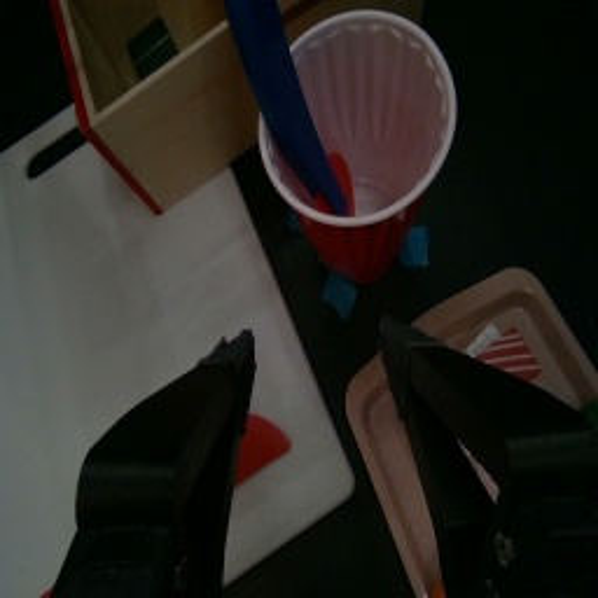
Quick one: depth of the spot at pixel x=239, y=307 in inches?
Answer: 11.2 in
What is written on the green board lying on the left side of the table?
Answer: The board on the left is white, not green, and no writing is visible on it.
How far does the blue utensil at x=279, y=87 lie from the point of view of this shot in inches?
Answer: 7.3 in
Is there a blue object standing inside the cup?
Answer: Yes, there is.
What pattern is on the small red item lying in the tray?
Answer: It has pale stripes across it.
How much farther from the camera is the spot at pixel x=262, y=522 than the spot at pixel x=143, y=414 in inches?
Answer: 6.3 in
Please tell me the depth of the pinkish tray at x=554, y=372 as seen from the camera. Answer in inches.
Answer: 9.4 in
